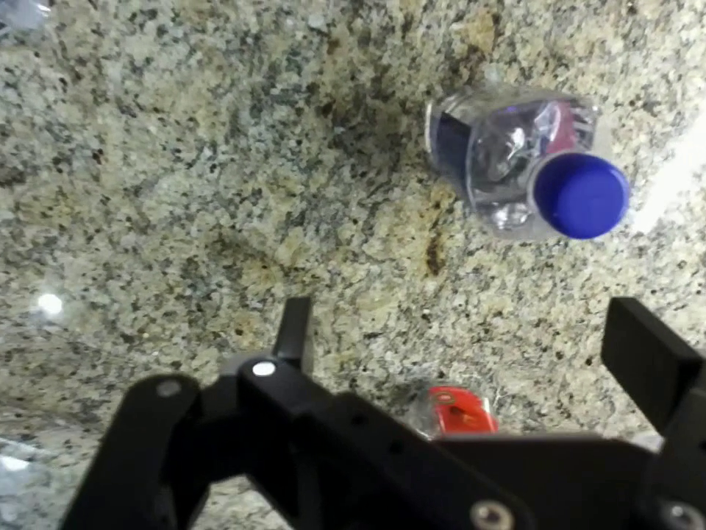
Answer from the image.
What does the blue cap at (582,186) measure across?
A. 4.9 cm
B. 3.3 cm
B
